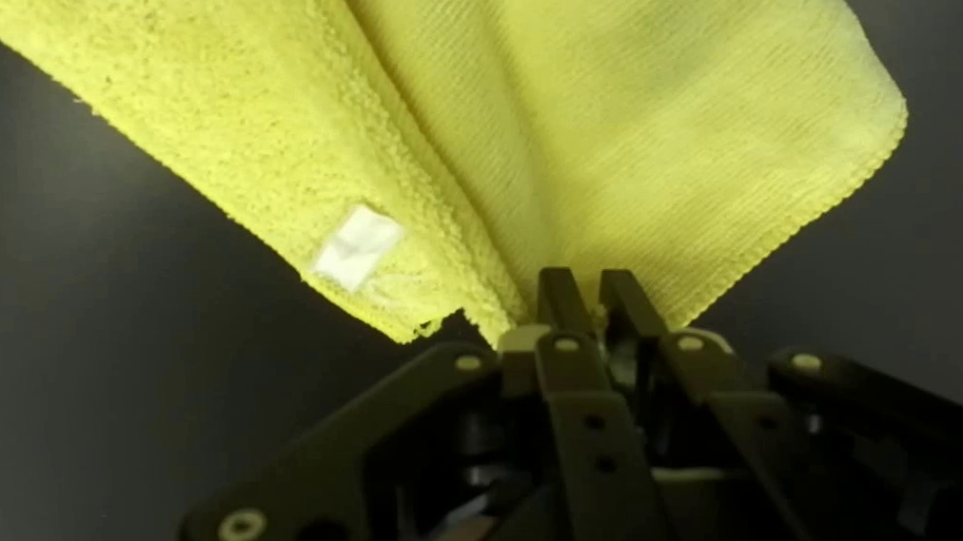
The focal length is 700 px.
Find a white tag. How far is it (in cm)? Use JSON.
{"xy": [367, 236], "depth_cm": 22.5}
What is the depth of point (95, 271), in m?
0.253
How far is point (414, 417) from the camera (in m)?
0.104
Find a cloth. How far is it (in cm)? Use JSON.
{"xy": [540, 62], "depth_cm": 17.6}
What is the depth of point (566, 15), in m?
0.170
